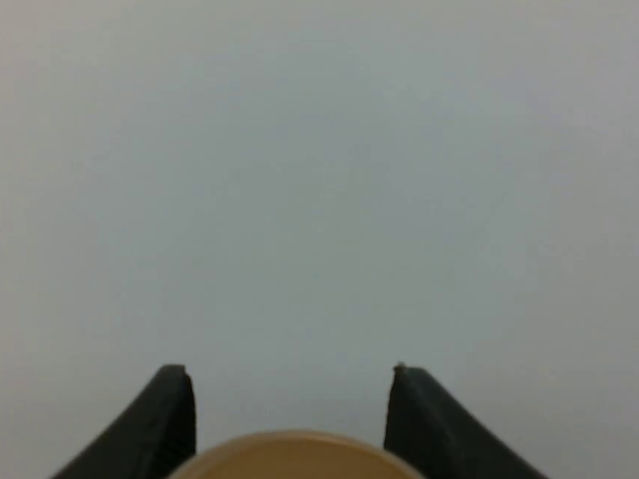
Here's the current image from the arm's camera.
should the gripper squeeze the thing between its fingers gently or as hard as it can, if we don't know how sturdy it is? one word gently
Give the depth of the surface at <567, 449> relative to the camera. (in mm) 277
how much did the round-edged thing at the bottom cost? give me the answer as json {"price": null, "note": "can't tell from the photo"}
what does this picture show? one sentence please a rounded tan or orange-brown object peeks up at the bottom between two dark gripper fingers, against a plain pale grey surface.
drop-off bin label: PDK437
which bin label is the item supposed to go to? bin PDK437
